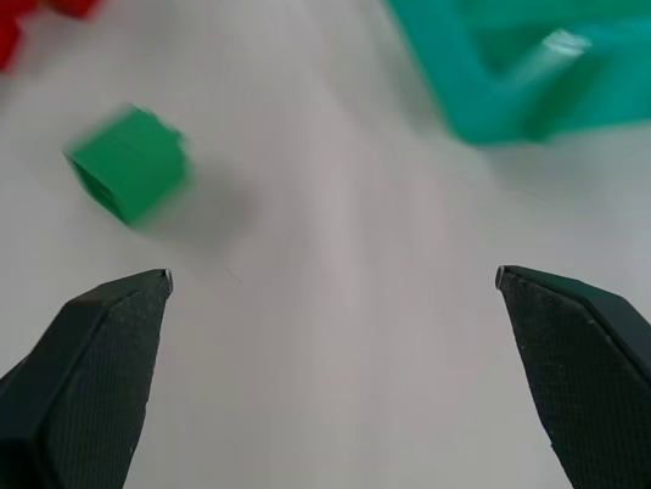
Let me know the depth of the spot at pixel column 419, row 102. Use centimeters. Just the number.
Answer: 27.2
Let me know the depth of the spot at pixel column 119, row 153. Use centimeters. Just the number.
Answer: 19.8
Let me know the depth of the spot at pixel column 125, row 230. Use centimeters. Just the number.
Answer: 21.5
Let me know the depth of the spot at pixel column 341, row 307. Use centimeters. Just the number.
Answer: 20.2
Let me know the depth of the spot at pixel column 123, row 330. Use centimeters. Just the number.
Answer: 7.8
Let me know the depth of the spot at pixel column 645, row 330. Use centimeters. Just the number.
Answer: 7.0
